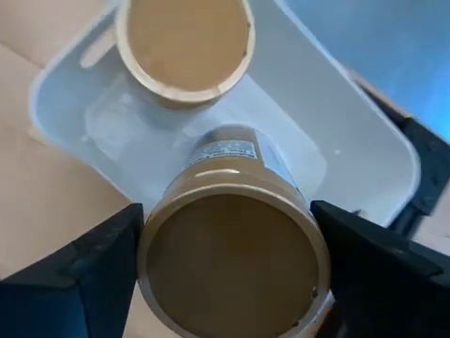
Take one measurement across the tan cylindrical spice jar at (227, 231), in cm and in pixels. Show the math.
Physical size ≈ 4.9 cm
Edge pixels: (143, 231), (320, 231)
Size in pixels = 320 - 143 = 177 px
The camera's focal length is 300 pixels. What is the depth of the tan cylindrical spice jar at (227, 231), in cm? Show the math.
Distance = focal length * physical size / size in pixels = 300 * 4.9 / 177 = 8.3 cm
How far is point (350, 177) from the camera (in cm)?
23.2
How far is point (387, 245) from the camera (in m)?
0.073
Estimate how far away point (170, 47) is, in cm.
12.8
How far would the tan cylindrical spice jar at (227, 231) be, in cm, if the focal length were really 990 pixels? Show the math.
Distance = focal length * physical size / size in pixels = 990 * 4.9 / 177 = 27.4 cm
